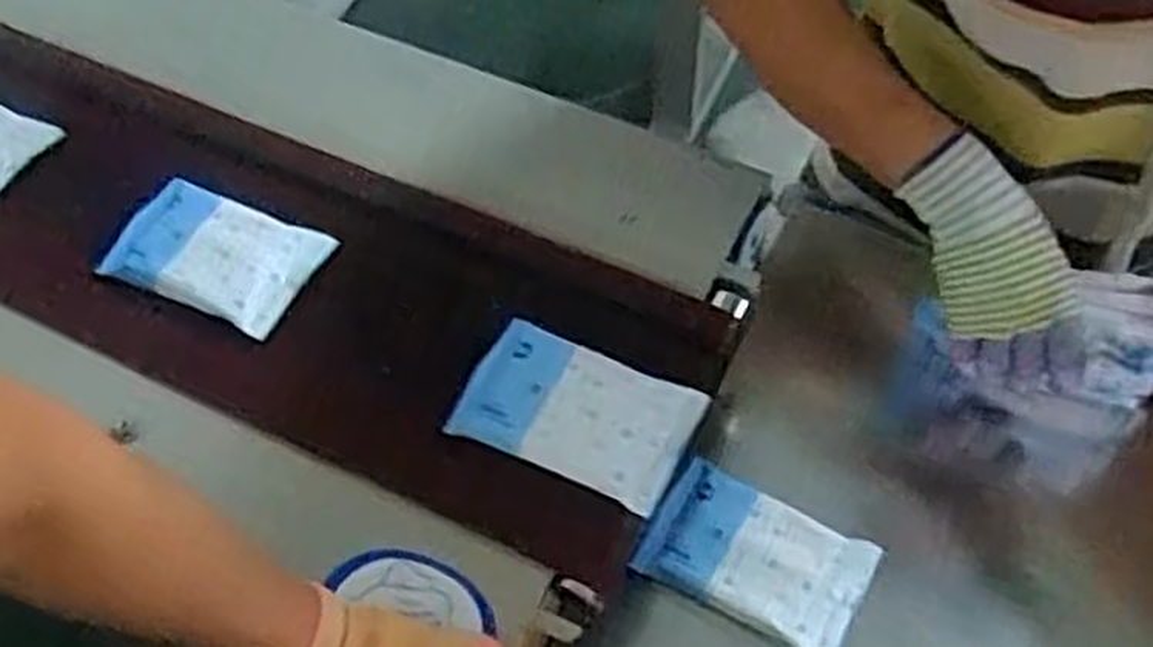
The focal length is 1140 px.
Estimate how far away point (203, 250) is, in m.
0.734
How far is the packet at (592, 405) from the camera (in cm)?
67.5
